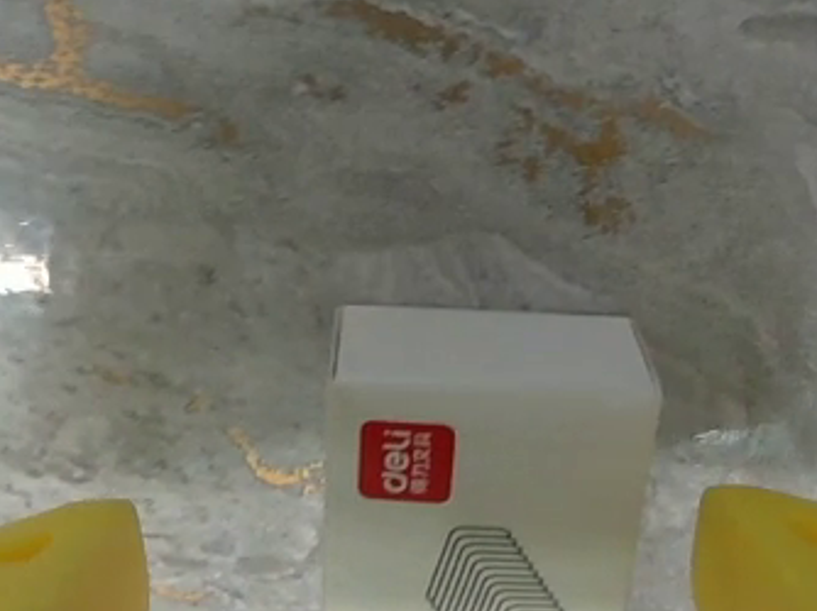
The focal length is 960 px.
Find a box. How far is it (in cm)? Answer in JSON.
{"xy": [490, 438], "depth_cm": 8.7}
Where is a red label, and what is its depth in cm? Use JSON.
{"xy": [402, 458], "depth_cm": 8.7}
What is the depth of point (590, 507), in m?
0.090
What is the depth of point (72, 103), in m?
0.091
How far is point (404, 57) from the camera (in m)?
0.090
